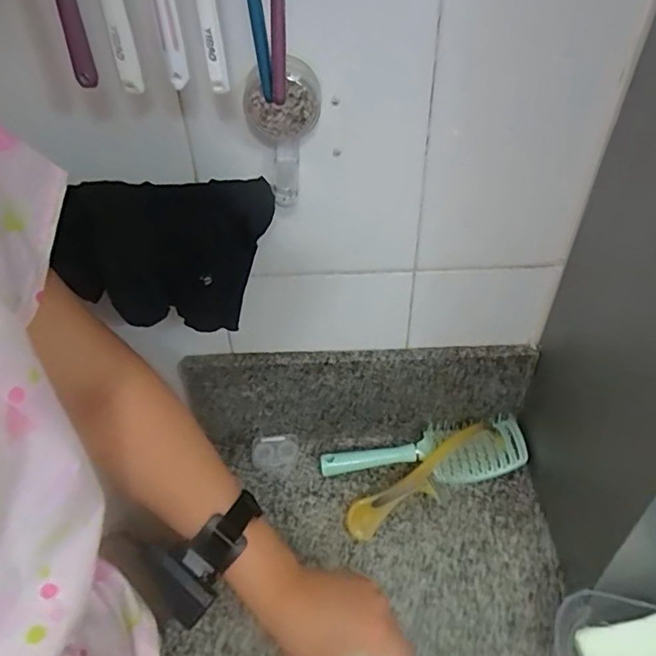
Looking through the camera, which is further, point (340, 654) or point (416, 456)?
point (416, 456)

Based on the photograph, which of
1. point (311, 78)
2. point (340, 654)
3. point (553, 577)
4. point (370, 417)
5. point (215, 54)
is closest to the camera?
point (215, 54)

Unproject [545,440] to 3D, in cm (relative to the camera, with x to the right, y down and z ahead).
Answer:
(27.3, 13.7, 64.5)

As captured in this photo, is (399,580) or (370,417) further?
(370,417)

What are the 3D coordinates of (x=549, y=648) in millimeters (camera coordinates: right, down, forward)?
(219, 309, 531)

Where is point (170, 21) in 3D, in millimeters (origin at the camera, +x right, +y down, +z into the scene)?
(-96, -188, 310)

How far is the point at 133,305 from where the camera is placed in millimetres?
453

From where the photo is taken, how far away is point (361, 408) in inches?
25.88

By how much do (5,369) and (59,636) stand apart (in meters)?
0.155

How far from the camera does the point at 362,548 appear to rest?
600 millimetres

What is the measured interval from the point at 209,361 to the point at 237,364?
31 millimetres

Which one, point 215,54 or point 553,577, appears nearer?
point 215,54

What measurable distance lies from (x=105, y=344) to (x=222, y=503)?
0.156m

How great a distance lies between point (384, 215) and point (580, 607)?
1.387 ft

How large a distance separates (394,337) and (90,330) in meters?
0.330

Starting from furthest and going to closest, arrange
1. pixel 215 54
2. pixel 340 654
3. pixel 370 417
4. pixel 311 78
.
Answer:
pixel 370 417 > pixel 340 654 > pixel 311 78 > pixel 215 54

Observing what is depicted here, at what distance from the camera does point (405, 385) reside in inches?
24.70

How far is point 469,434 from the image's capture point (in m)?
0.642

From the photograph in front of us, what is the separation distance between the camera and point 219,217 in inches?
16.56

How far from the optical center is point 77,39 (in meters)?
0.317

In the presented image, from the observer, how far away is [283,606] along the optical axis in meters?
0.443

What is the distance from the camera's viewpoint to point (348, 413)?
66.1cm

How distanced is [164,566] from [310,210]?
323 millimetres
